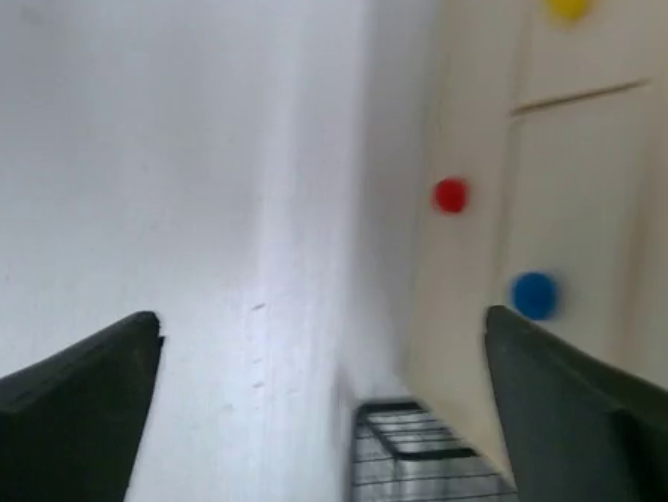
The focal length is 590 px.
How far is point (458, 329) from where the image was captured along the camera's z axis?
287 mm

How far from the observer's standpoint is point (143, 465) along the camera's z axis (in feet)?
1.04

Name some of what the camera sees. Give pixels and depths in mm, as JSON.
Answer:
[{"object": "drawer box", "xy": [609, 183], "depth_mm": 194}]

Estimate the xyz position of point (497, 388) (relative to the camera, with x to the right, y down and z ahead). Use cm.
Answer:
(3.8, 3.2, 13.6)

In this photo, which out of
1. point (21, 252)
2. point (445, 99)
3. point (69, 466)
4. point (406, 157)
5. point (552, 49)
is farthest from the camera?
point (406, 157)

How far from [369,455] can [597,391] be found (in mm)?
281

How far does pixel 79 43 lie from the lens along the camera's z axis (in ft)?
0.94

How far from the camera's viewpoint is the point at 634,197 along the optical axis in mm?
184

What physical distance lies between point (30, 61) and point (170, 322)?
0.14m

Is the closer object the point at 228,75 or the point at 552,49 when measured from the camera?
the point at 552,49

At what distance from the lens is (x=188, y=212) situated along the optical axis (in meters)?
0.31

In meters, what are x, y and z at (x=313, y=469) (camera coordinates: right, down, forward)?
(-0.012, 0.128, 0.345)

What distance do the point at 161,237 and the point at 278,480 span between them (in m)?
0.15

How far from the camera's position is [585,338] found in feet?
0.66

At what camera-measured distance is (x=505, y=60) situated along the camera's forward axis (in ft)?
0.86

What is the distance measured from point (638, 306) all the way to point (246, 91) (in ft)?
0.71

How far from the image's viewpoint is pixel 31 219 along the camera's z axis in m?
0.29

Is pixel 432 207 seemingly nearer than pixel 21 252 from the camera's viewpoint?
No
